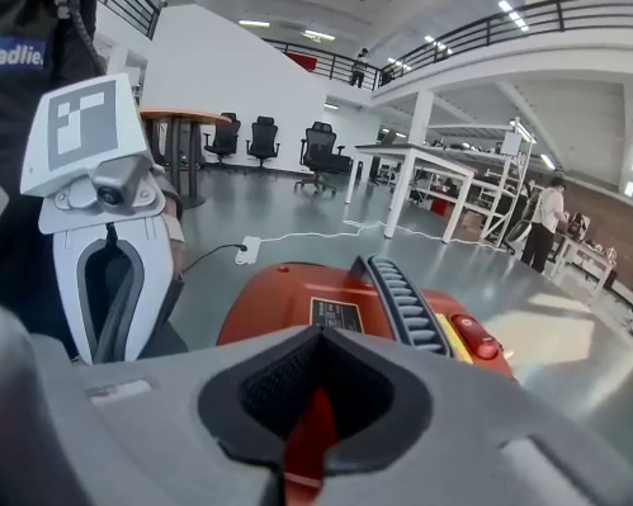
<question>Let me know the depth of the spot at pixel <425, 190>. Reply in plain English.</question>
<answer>The camera is separated from the spot at pixel <425, 190> by 3.01 m.</answer>
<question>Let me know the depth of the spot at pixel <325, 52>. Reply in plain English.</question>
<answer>The camera is separated from the spot at pixel <325, 52> by 3.66 m.</answer>
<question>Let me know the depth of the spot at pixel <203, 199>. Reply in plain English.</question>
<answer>The camera is separated from the spot at pixel <203, 199> by 1.62 m.</answer>
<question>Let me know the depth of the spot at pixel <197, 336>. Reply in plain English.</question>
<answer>The camera is separated from the spot at pixel <197, 336> by 0.51 m.</answer>
